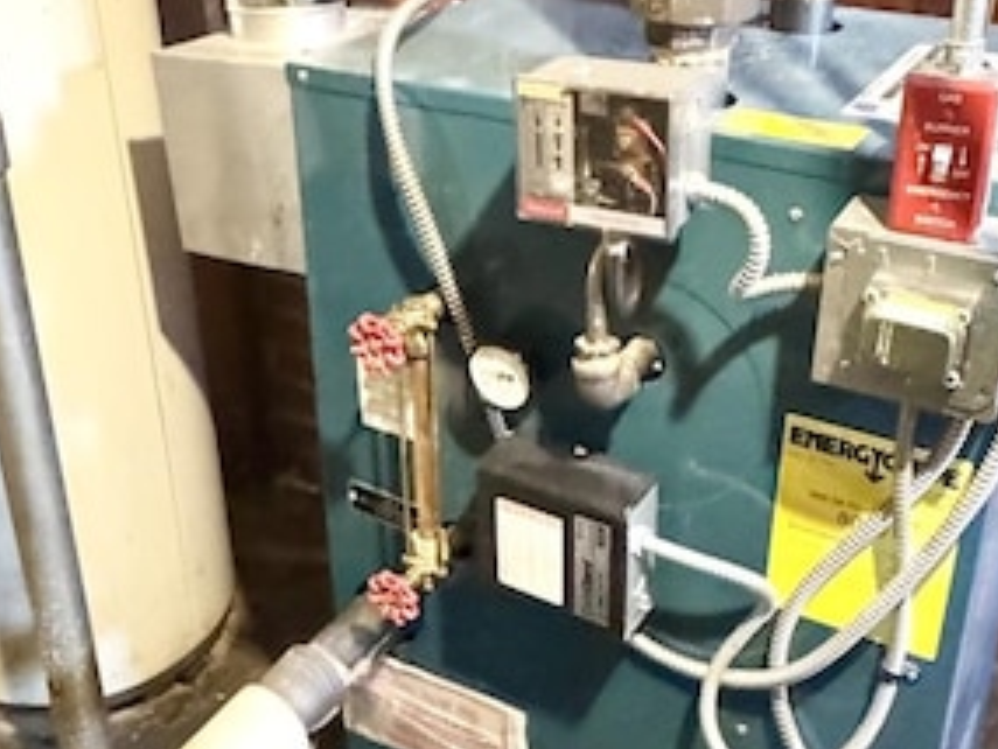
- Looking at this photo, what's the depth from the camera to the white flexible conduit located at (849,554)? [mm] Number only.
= 1115
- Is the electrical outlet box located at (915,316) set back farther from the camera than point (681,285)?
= No
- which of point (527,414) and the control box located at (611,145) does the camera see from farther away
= point (527,414)
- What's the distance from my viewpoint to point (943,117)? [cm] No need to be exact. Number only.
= 96
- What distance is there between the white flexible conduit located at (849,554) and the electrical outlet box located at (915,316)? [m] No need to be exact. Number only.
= 0.22
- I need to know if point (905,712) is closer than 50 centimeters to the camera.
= No
